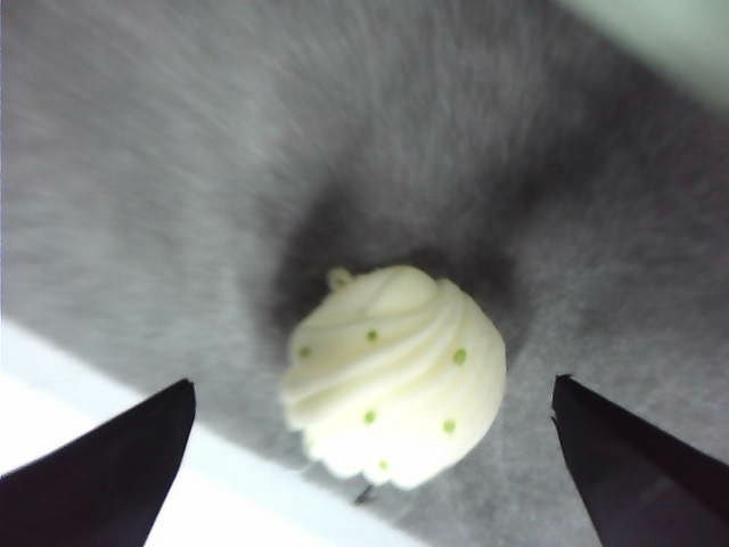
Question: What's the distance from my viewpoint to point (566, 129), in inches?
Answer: 4.9

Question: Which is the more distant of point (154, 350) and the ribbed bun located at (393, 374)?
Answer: point (154, 350)

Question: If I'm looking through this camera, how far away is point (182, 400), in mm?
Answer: 117

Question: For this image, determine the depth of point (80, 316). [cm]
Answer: 14.7

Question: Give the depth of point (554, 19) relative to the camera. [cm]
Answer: 11.9

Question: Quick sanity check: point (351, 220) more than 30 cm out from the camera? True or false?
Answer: false

